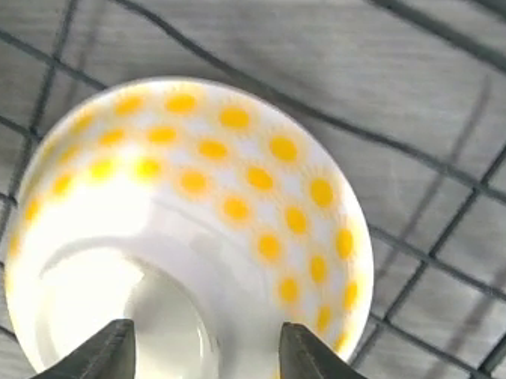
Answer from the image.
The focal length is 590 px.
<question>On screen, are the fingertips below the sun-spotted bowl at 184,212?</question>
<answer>yes</answer>
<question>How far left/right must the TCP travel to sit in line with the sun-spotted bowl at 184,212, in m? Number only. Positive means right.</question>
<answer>-0.004</answer>
